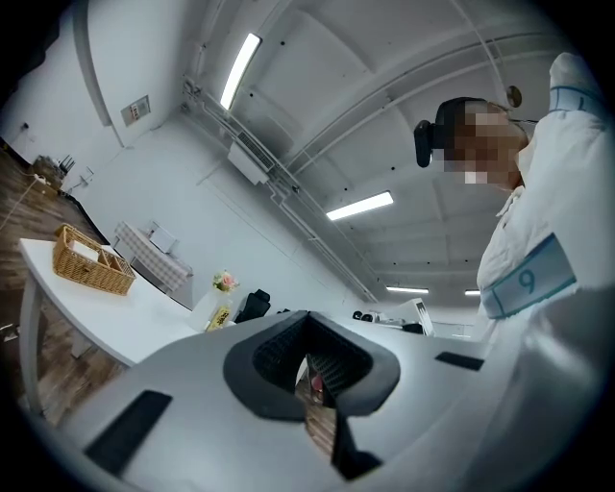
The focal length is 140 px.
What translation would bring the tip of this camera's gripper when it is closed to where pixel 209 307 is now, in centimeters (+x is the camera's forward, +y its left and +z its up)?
(48.9, 49.2, -26.6)

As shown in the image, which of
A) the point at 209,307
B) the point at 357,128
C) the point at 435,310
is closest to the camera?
the point at 209,307

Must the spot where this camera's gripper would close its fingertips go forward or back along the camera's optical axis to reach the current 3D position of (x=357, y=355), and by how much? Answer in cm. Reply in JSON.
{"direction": "back", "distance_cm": 4.3}

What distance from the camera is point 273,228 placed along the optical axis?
3.325 meters

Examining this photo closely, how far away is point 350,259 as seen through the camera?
4.499 m

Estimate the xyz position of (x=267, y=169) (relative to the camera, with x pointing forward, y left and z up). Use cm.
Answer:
(247.6, 73.9, 136.6)

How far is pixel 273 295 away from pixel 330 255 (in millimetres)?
1743

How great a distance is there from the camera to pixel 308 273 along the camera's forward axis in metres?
3.859

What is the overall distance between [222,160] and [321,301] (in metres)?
4.374

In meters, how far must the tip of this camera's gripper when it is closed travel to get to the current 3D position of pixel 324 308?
4.438

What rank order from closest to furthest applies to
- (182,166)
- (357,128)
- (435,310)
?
(357,128)
(182,166)
(435,310)

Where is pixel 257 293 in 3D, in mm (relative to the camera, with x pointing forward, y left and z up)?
(2764, 1021, -1023)

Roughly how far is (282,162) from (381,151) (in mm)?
1955

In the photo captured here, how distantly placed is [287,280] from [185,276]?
2.310m

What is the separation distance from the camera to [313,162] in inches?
107.61

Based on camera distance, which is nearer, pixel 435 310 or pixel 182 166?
pixel 182 166

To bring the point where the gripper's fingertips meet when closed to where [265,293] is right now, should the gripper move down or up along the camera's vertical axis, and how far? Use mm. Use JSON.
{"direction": "down", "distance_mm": 994}

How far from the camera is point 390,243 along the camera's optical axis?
386.6cm

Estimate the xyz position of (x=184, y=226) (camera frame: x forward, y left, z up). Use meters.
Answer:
(2.171, 2.247, 0.307)

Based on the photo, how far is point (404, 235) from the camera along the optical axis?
336.9cm

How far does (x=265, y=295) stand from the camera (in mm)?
2848

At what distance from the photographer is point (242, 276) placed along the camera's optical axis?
2.792m

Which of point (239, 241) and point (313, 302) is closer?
point (239, 241)

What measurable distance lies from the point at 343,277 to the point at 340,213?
2.903 meters

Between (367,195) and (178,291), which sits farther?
(367,195)

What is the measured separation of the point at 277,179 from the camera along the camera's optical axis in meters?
2.856

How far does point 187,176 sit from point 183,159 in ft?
1.289
